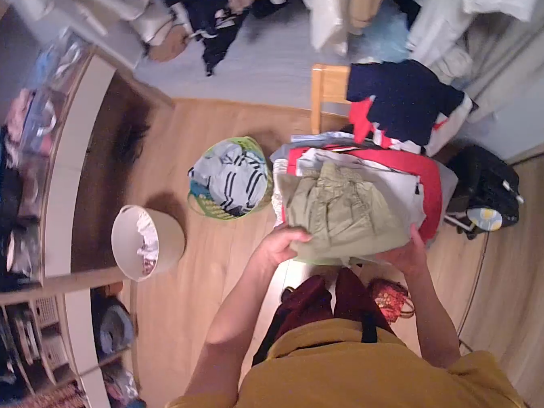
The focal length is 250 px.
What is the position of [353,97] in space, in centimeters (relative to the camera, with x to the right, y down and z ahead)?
(19.1, -25.7, 53.0)

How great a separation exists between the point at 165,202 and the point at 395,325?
5.056ft

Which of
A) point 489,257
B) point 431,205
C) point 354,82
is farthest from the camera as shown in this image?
point 489,257

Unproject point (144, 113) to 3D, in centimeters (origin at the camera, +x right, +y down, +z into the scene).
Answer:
(-84.4, -57.4, 137.7)

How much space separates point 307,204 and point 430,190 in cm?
39.8

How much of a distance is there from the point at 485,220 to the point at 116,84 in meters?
1.952

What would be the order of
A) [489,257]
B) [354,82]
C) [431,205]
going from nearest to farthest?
[354,82]
[431,205]
[489,257]

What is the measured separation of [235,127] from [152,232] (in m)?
0.784

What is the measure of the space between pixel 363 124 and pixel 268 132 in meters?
0.785

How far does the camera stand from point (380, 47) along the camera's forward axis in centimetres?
71.8

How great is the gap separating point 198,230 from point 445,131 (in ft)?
4.295

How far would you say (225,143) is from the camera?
1147 mm

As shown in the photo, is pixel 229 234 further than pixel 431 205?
Yes

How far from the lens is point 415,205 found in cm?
59.4

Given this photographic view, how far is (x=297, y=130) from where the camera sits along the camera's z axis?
1322 millimetres

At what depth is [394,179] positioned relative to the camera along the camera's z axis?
0.601m

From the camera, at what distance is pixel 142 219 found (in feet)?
4.280

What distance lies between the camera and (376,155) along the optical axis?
0.655 m

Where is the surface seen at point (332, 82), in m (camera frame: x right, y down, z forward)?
(0.141, -0.294, 0.534)

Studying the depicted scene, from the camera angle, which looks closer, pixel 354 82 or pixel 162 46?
pixel 354 82

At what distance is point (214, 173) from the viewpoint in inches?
46.88

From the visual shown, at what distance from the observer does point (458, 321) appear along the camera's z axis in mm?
994
